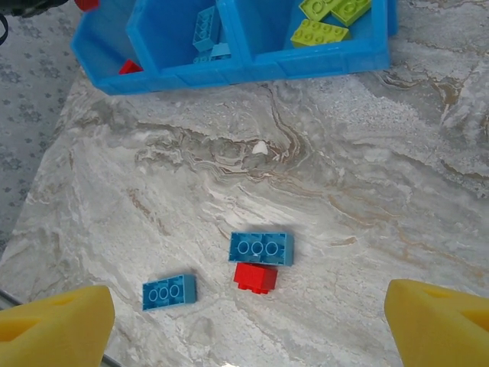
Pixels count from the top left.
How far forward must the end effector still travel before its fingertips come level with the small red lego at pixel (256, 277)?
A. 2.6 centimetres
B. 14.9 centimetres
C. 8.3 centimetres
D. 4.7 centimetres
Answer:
B
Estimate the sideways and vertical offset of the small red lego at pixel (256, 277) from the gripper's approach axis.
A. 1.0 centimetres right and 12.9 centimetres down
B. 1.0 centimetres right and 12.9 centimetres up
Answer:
A
